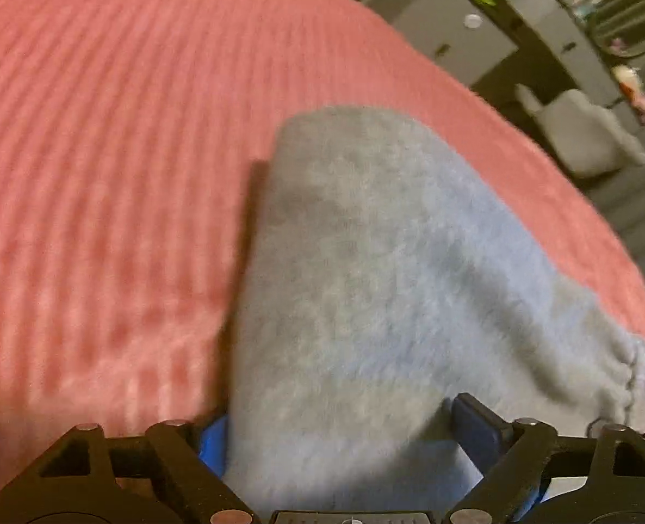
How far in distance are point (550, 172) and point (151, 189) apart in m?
0.612

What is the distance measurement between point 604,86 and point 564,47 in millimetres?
283

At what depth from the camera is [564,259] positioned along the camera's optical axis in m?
0.421

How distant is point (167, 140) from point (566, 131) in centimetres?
153.4

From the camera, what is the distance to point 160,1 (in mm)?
227

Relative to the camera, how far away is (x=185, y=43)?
22.2 centimetres

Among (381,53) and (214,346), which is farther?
(381,53)

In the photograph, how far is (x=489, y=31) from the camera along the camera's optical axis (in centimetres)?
116.0

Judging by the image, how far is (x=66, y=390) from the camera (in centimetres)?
11.6

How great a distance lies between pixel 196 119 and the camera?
7.92 inches

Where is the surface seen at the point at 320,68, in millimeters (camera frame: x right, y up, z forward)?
(-4, 151, 293)

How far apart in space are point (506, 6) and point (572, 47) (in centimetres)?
29.0

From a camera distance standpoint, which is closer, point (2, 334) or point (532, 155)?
point (2, 334)

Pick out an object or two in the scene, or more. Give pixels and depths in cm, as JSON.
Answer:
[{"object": "grey chair", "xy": [583, 128], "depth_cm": 123.1}, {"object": "pink ribbed bedspread", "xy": [76, 161], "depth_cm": 15.2}]

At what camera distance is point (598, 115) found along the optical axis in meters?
1.163

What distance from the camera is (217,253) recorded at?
17.6 centimetres

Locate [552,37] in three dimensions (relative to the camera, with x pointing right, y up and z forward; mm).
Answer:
(807, 848, 1144)
